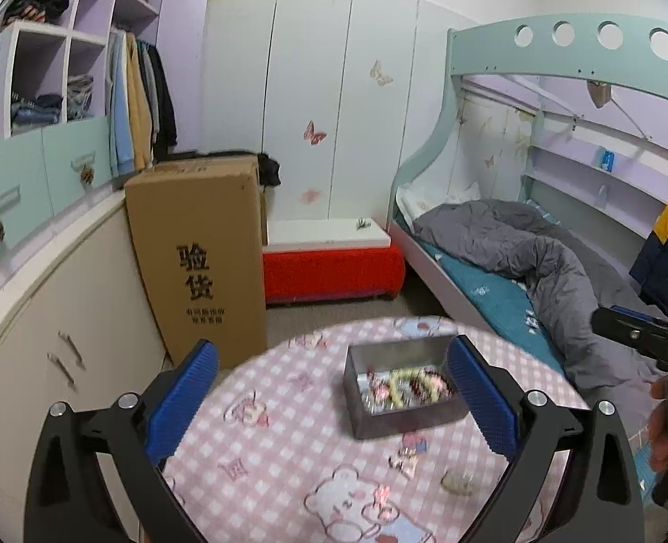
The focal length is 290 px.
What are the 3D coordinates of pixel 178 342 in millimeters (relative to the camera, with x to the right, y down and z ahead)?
(-627, 292, 1026)

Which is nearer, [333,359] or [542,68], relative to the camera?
[333,359]

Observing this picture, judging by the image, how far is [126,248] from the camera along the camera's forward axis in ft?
2.489

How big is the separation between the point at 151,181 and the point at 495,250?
1352mm

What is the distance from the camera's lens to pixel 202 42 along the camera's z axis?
98.2cm

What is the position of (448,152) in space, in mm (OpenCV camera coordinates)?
(719, -738, 1594)

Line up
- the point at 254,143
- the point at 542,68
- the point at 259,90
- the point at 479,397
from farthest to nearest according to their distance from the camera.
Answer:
the point at 254,143 > the point at 259,90 > the point at 542,68 > the point at 479,397

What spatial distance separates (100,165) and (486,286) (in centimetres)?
150.7

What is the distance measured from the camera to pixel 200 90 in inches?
44.25

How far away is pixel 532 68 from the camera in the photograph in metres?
0.745

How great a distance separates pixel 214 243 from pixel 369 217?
107.6cm

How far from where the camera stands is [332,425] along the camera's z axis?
11.44 inches

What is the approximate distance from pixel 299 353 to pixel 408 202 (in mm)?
1365

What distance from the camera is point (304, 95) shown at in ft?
4.191

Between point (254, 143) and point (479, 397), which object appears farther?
point (254, 143)

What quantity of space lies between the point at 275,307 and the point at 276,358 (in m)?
1.186

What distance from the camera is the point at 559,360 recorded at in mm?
698

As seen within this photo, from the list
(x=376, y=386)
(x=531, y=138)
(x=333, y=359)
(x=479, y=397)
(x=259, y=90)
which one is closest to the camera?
(x=479, y=397)

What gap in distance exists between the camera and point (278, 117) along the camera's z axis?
1.310 metres

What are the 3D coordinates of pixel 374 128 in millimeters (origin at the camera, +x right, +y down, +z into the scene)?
(224, -788, 1443)

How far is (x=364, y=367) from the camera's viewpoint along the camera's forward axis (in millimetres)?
341

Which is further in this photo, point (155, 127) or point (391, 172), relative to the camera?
point (391, 172)

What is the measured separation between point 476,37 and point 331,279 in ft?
5.049
